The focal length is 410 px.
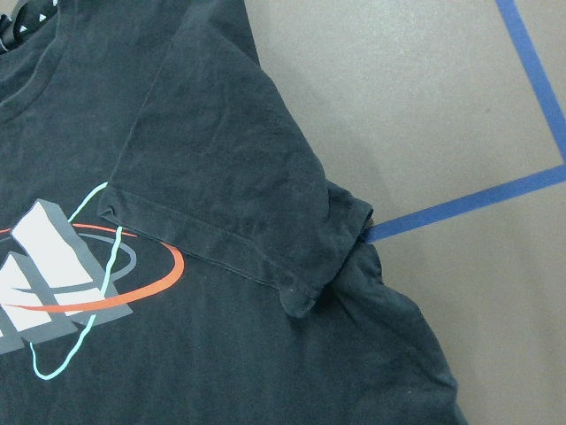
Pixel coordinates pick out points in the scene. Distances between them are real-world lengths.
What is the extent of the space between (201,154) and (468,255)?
19.2 cm

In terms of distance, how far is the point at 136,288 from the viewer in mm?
309

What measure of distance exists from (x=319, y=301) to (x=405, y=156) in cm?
11.1

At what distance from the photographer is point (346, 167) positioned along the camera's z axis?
27.9cm

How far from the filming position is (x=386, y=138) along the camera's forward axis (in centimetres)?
27.4

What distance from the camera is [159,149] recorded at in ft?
1.01

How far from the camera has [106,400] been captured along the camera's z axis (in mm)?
305

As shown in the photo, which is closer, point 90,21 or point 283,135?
point 283,135

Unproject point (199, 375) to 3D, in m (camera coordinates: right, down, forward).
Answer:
(-0.060, 0.116, 0.288)

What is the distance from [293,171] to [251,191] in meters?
0.04

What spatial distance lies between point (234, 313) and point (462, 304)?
14.9cm

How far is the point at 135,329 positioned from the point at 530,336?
26.5 centimetres

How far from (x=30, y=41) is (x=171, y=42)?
0.14 metres

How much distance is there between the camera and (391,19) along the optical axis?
0.28 m

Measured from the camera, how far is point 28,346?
0.33 meters

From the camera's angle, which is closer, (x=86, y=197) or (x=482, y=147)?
(x=482, y=147)

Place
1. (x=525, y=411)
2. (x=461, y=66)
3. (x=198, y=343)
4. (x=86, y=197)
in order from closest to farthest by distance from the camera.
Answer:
(x=525, y=411)
(x=461, y=66)
(x=198, y=343)
(x=86, y=197)

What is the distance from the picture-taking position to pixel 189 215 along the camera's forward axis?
296 mm

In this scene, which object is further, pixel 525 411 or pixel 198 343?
pixel 198 343

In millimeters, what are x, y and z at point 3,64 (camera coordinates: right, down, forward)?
(-252, -132, 364)

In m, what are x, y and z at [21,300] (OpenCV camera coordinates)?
(-0.216, 0.074, 0.335)

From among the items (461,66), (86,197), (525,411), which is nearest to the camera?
(525,411)

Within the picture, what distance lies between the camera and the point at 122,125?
32.6 centimetres
